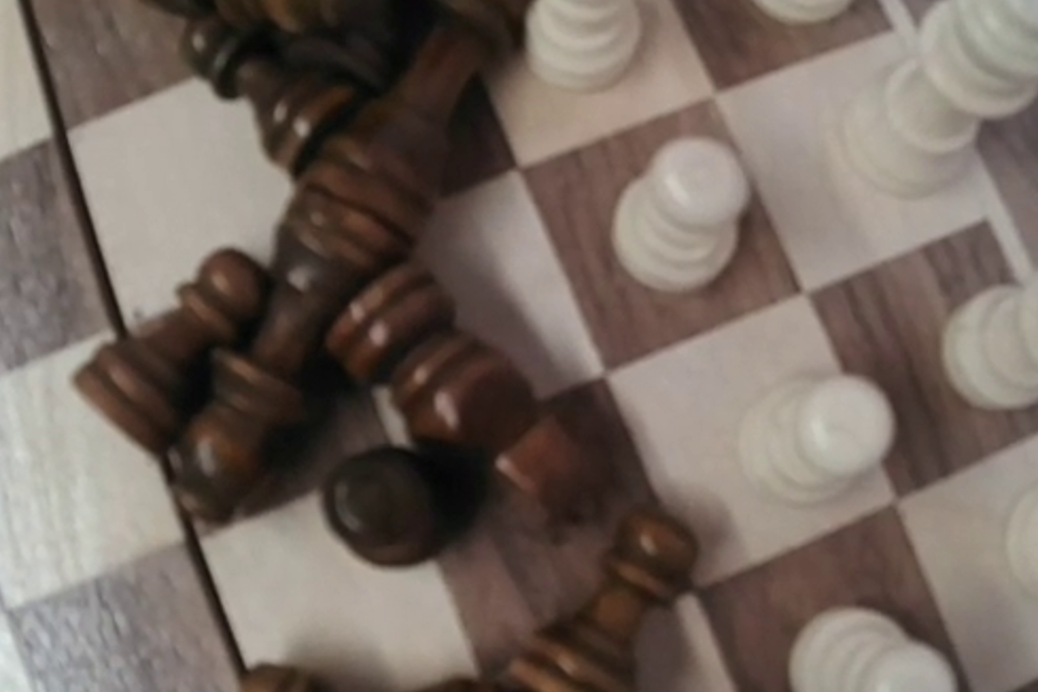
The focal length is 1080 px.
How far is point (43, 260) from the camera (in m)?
0.14
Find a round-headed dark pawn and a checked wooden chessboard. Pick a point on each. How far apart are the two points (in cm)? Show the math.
Round-headed dark pawn: at (383, 506), depth ≈ 11.4 cm
Checked wooden chessboard: at (58, 637), depth ≈ 13.7 cm
Difference in the image plane ≈ 5.3 cm
Depth difference = 13.7 - 11.4 = 2.3 cm
Straight-line distance = √(difference in the image plane² + depth difference²) = √(5.3² + 2.3²) = 5.8 cm
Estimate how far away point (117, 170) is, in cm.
14.7
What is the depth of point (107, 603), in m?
0.14
